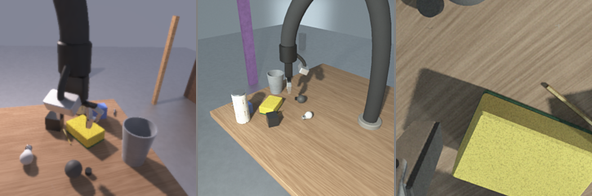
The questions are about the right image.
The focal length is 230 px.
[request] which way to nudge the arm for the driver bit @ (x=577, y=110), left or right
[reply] Right.
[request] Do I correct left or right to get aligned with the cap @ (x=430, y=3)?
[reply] Left.
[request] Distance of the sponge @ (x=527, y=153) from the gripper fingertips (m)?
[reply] 0.088 m.
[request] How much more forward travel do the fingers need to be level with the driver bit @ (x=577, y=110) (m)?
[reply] 0.093 m.
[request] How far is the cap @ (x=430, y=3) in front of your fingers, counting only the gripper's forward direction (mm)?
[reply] 88 mm.
